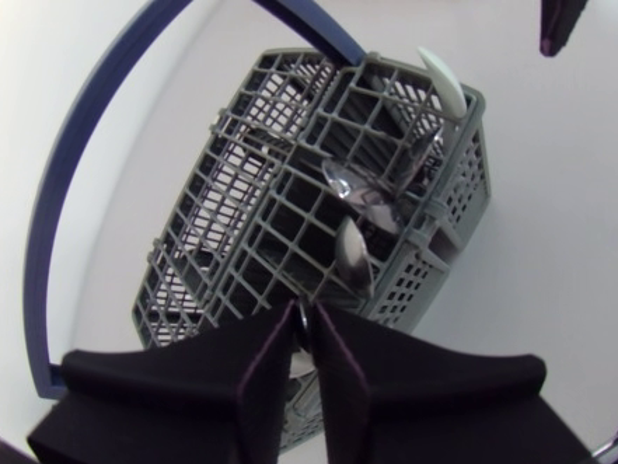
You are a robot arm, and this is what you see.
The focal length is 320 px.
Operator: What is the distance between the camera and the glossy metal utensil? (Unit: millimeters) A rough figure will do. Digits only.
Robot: 113
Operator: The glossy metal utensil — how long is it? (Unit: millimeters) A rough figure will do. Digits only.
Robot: 26
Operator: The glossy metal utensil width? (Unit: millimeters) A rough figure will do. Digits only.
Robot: 13
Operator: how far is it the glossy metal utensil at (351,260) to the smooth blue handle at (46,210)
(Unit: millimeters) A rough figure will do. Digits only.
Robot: 108
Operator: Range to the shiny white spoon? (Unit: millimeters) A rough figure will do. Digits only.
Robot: 91
